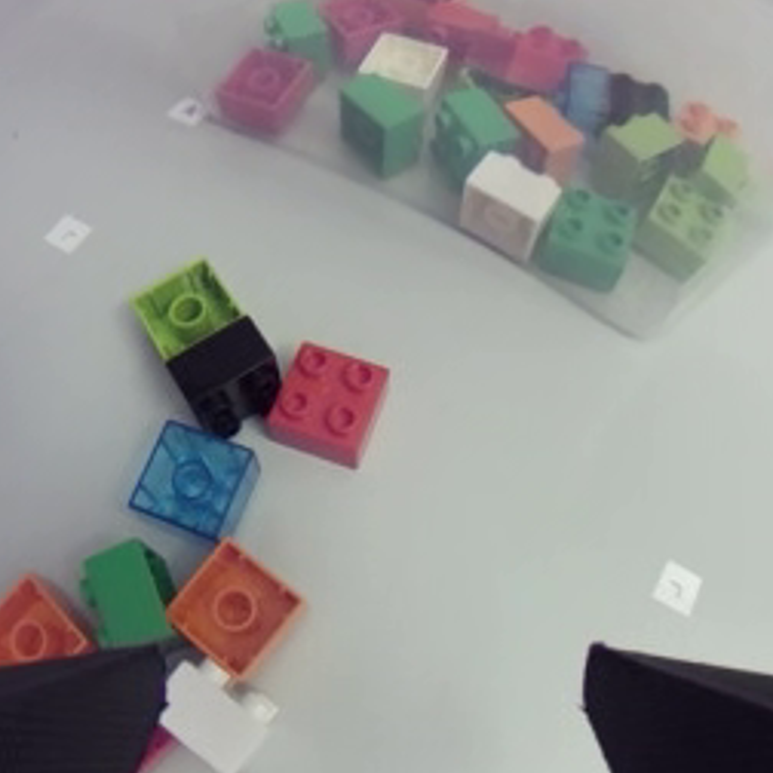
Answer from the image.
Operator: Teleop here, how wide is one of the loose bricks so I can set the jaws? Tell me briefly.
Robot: The loose bricks: about 3.2 centimeters.
